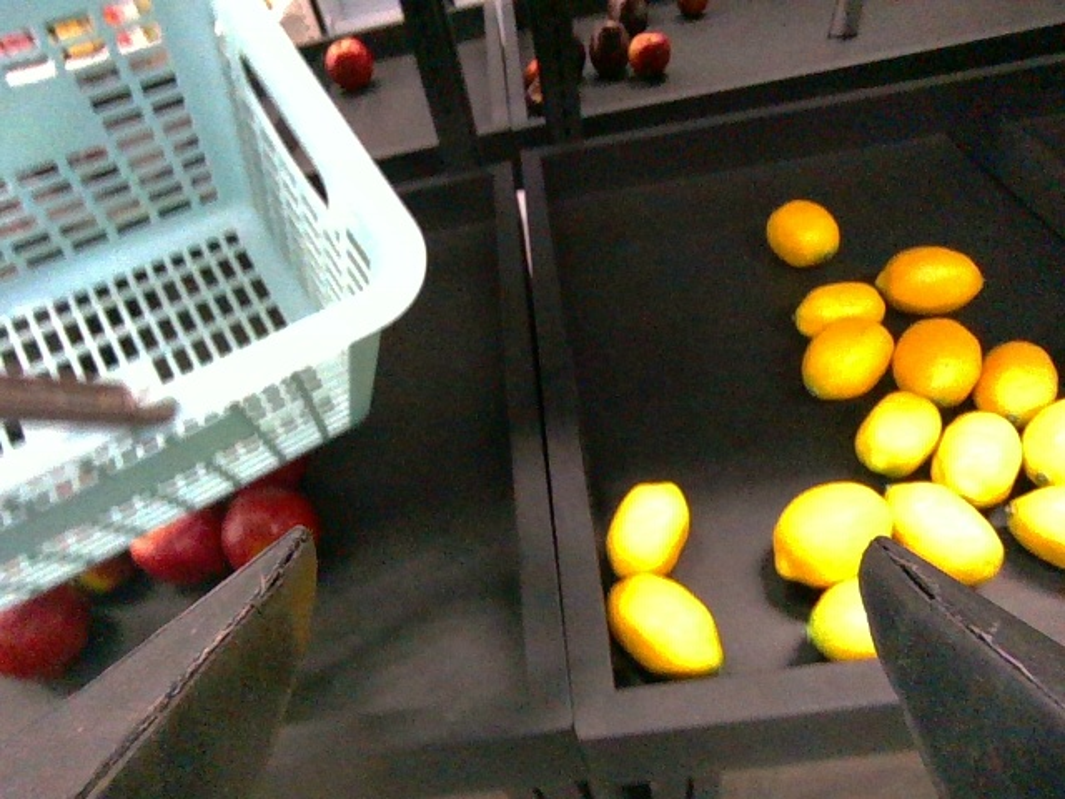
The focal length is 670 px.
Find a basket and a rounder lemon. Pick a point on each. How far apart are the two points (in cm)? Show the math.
Basket: pixel (175, 262), depth ≈ 50.0 cm
Rounder lemon: pixel (801, 228), depth ≈ 70.6 cm
Difference in the image plane ≈ 56.5 cm
Depth difference = 70.6 - 50.0 = 20.6 cm
Straight-line distance = √(difference in the image plane² + depth difference²) = √(56.5² + 20.6²) = 60.1 cm
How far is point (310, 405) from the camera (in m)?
0.348
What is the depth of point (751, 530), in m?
0.505
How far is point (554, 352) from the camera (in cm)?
61.8
